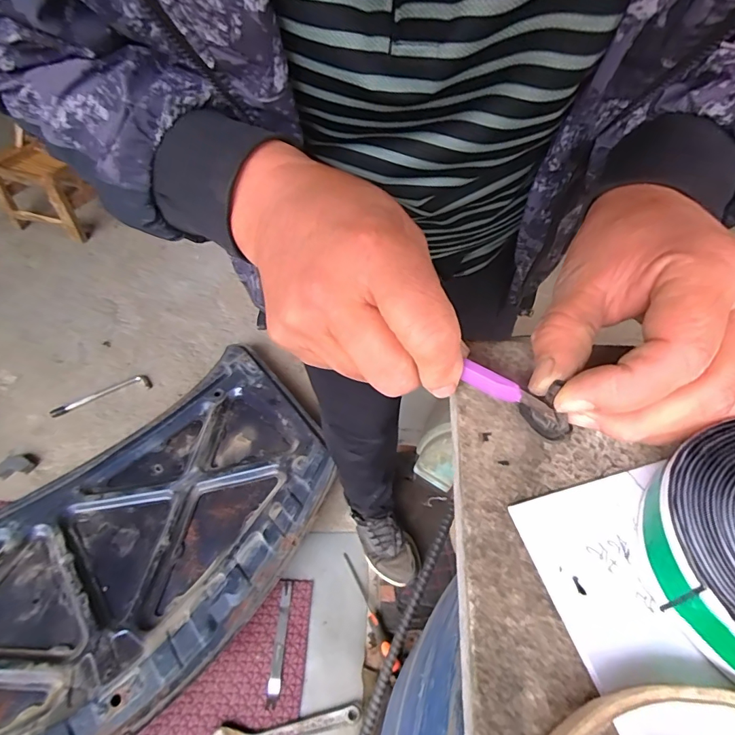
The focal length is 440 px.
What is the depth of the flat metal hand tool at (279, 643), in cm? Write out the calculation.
Edges: (289, 580), (271, 708)
True size across the line of sight ≈ 27.9 cm
Size in pixels = √((289 - 271)² + (708 - 580)²) = 129 px
Distance from the camera = focal length × true size / size in pixels = 440 × 27.9 / 129 = 95.2 cm
